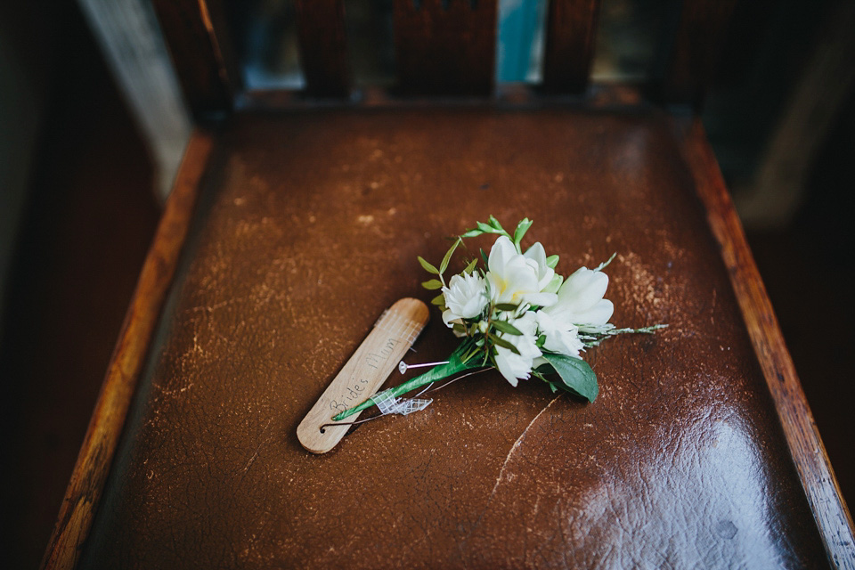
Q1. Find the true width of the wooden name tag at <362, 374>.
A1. approx. 1.7 cm

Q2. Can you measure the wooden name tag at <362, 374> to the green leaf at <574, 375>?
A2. approx. 8.7 cm

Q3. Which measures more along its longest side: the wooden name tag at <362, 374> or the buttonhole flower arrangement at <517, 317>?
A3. the buttonhole flower arrangement

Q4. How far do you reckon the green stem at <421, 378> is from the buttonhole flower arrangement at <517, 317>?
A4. approx. 4.9 cm

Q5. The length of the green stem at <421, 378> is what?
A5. approx. 6.5 cm

